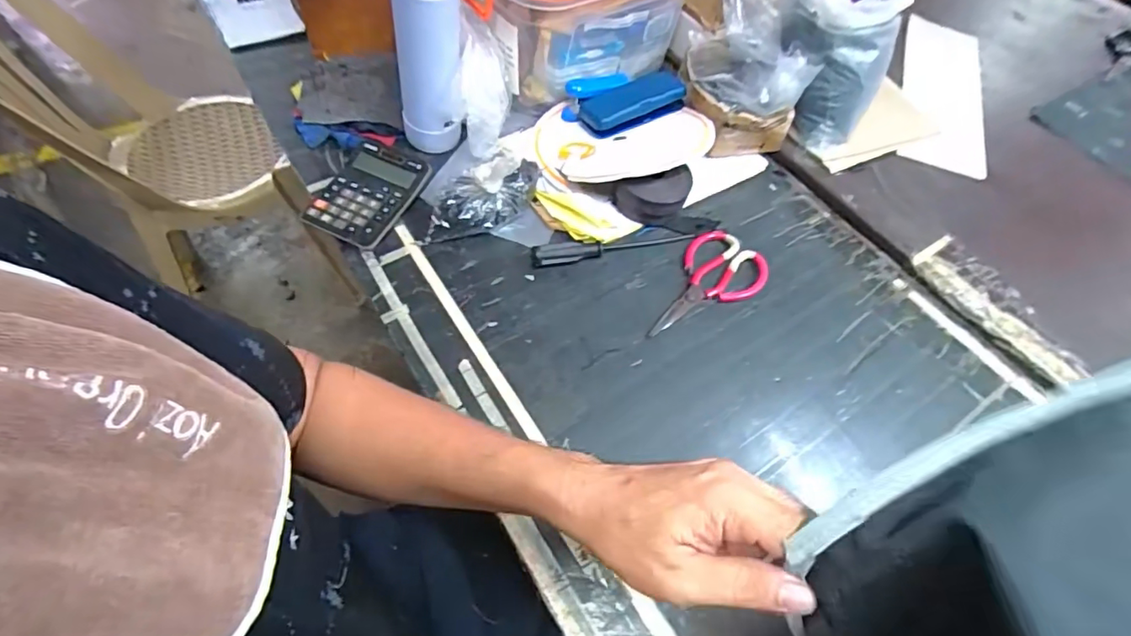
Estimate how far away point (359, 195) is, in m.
0.668
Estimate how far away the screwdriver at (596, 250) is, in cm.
67.0
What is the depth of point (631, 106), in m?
0.736
